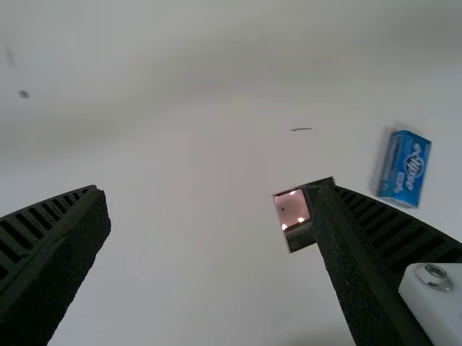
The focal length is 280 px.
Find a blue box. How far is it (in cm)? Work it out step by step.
Location: (406, 169)
Opposite edges: (383, 163), (424, 173)
Size in pixels = √((424 - 383)² + (173 - 163)²) = 42 px
True size ≈ 4.2 cm
Distance = focal length · true size / size in pixels = 280 · 4.2 / 42 = 28.0 cm
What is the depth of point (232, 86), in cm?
27.6
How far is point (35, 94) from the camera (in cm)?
23.7
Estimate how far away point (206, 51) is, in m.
0.27
